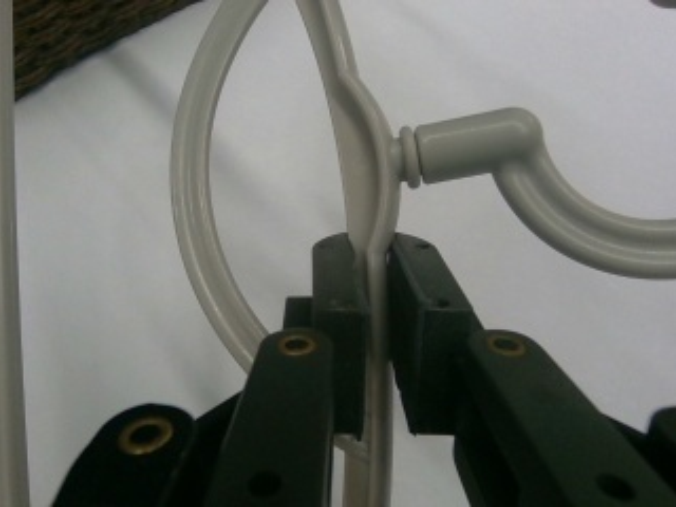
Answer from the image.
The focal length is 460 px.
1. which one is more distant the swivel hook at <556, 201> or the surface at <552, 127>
That's the surface at <552, 127>.
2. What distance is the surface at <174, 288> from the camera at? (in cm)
I'd say 23.3 cm.
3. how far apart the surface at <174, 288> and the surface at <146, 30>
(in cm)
Close to 19.1 cm.
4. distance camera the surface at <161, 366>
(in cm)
The depth is 21.7 cm.
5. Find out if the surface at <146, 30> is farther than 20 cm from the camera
yes
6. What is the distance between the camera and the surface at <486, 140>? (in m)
Roughly 0.087 m from the viewpoint.
